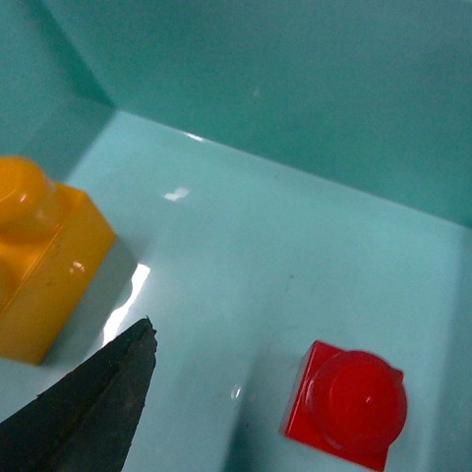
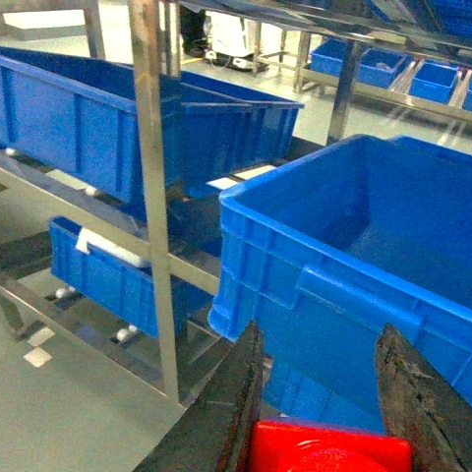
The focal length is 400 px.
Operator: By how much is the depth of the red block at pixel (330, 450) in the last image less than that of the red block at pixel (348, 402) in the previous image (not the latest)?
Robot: 3.5 cm
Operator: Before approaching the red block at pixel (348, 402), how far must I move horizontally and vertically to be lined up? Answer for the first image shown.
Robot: 0.9 cm to the right; 1.8 cm down
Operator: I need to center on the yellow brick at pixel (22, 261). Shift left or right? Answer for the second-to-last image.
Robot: Left
